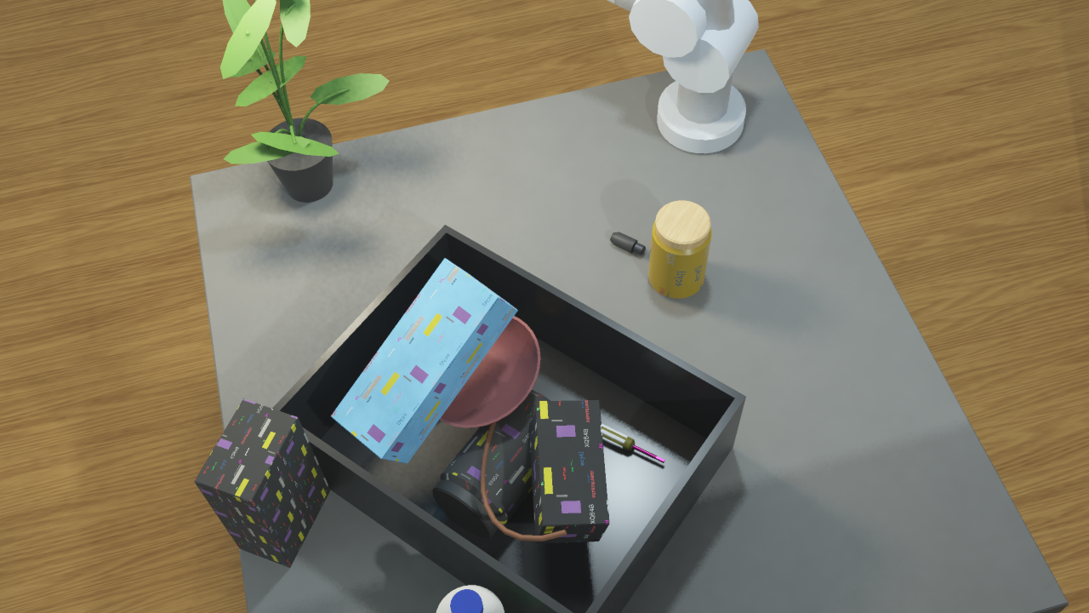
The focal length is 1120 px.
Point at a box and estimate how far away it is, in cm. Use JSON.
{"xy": [568, 471], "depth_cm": 110.1}
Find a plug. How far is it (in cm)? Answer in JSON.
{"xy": [627, 243], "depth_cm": 141.3}
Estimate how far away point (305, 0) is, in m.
1.29
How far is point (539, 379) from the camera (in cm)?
132.4
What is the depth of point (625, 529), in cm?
121.8
